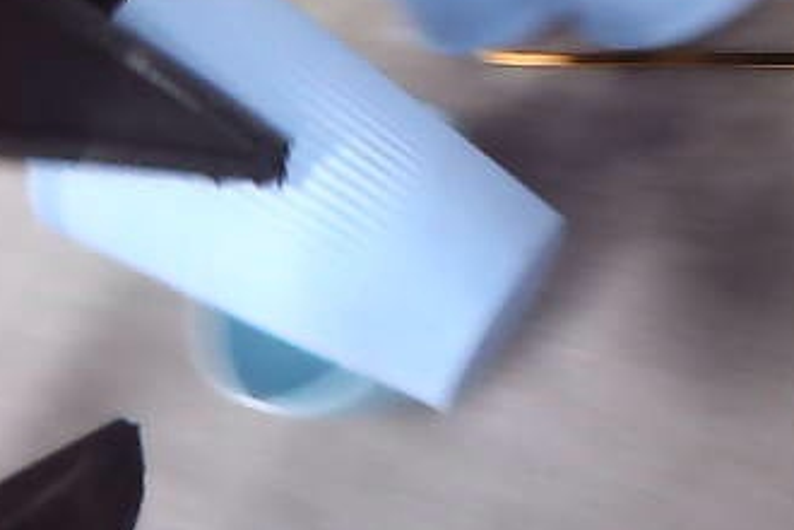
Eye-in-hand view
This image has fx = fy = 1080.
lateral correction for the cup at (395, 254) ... left
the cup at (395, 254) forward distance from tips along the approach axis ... 4.5 inches
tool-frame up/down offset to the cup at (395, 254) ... 1.1 inches down
